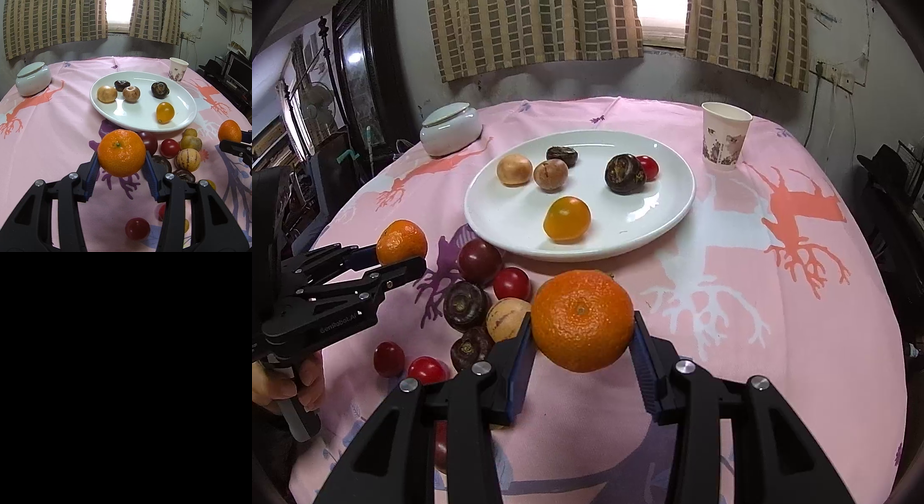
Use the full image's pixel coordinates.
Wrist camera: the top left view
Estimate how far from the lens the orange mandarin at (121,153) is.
I'd estimate 94mm.
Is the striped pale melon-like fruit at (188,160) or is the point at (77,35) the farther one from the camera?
The point at (77,35).
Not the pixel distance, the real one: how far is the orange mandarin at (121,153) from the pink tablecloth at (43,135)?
Roughly 184mm in a straight line.
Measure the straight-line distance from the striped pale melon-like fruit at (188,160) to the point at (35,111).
My estimate is 339mm.
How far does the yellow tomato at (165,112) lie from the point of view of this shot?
The yellow tomato at (165,112) sits about 215mm away.
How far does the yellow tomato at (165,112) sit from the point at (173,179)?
Estimated: 161mm.
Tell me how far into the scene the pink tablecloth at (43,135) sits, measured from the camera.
Roughly 191mm.
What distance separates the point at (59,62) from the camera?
I'd estimate 460mm.
